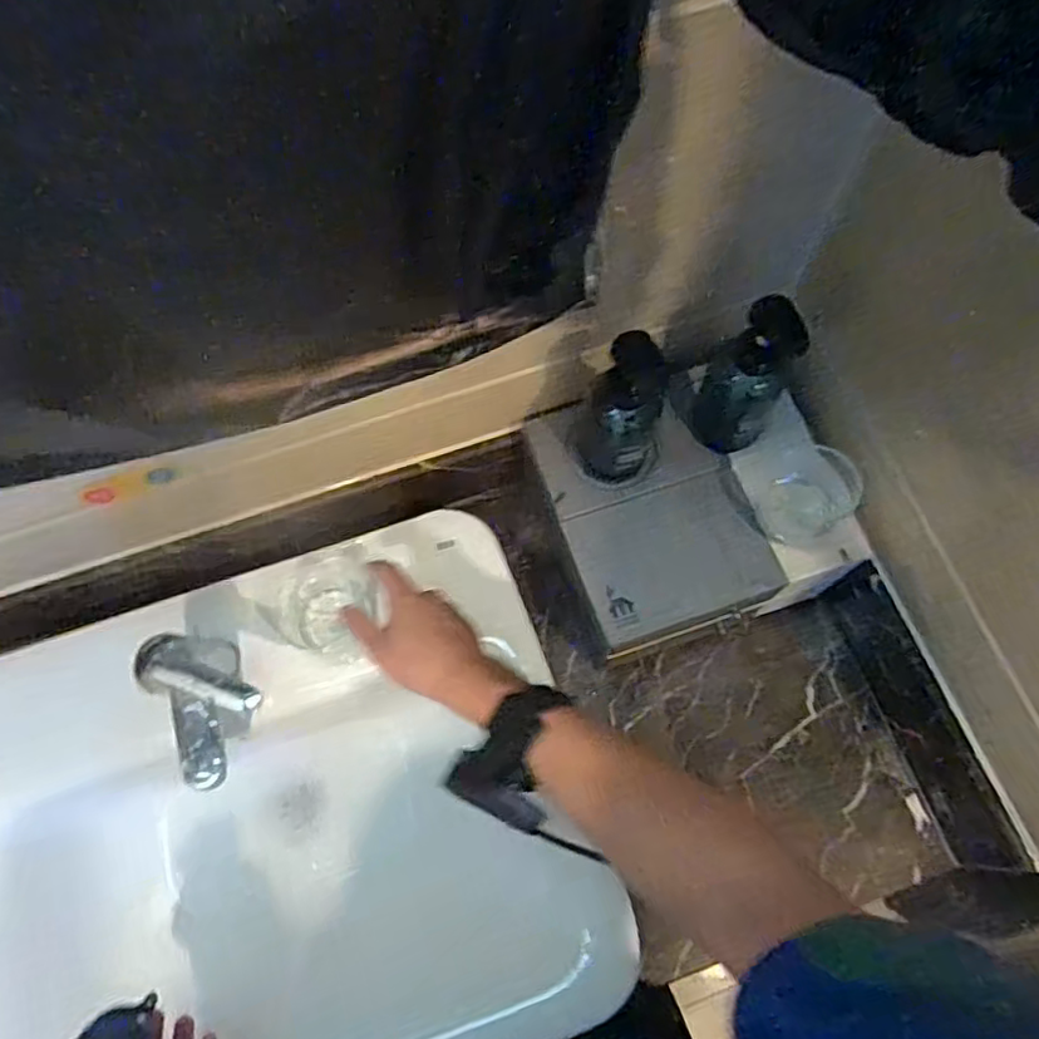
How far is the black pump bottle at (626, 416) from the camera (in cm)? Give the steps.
Edges: (634, 329), (607, 483)
Actual span: about 12.8 cm
Span in the image = sqrt((634 - 607)^2 + (483 - 329)^2) = 156 px
Focal length: about 740 px
Distance from the camera = focal length * actual span / span in the image = 740 * 12.8 / 156 = 60.7 cm
